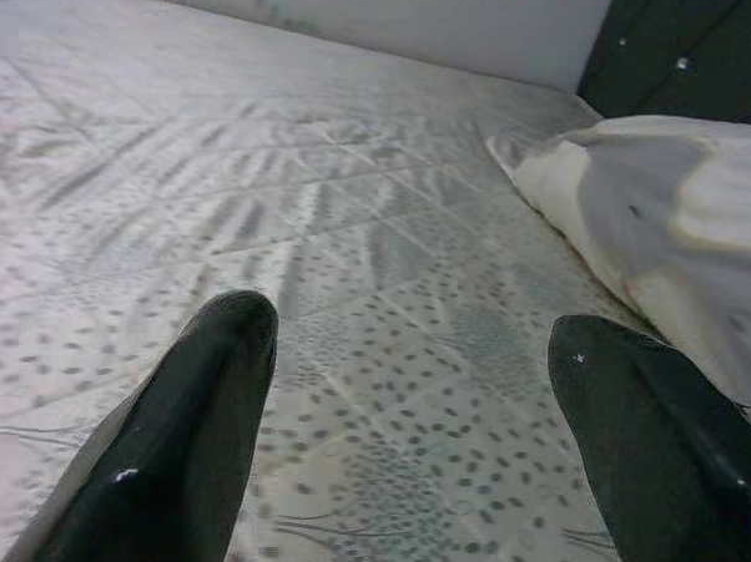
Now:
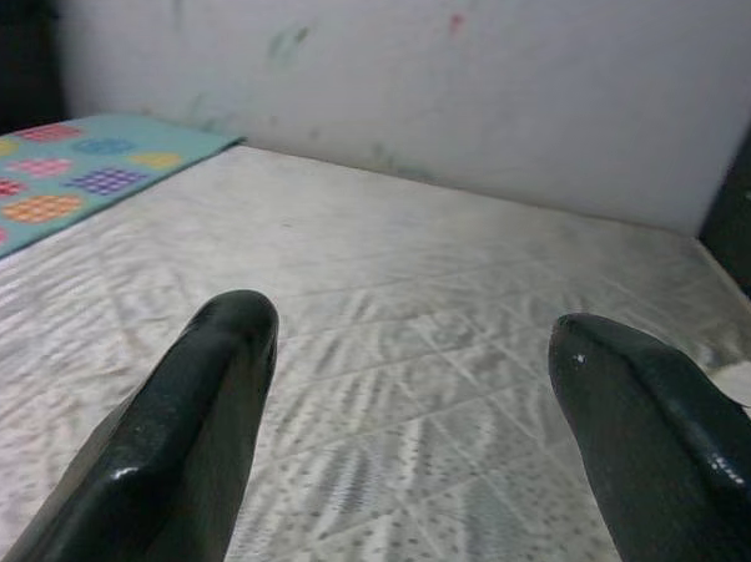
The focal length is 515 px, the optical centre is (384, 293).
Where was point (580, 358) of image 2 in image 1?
on the gripper
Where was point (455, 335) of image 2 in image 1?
[351, 134]
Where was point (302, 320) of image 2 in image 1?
[183, 111]
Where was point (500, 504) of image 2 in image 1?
[404, 239]
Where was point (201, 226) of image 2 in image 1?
[50, 35]
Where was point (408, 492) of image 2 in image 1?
[309, 228]
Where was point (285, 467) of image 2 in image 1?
[170, 207]
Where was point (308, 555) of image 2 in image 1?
[202, 263]
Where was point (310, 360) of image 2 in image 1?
[193, 137]
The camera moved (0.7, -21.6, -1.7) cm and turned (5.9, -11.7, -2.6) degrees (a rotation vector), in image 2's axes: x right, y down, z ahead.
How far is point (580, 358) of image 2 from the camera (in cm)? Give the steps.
Same point in image 1: it moves with the camera, so can't triangulate
Depth ≈ 9.3 cm
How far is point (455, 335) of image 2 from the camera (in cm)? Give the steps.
Same point in image 1: (351, 134)
Lens distortion: small
Corrected for the turn = (351, 134) rotated by (-5.9, 11.7, 2.6) degrees = (462, 191)
Shift in y = 191 - 335 = -144 px
Pixels from centre = 191 - 293 = -102 px
Depth = (focal length × move down - pixels from centre × move ahead) / shift = (515 × (-21.6) - (-102) × (-1.7)) / (-144) = (-11124 - 173.4) / (-144) = -11297.4 / (-144) = 78.5 cm
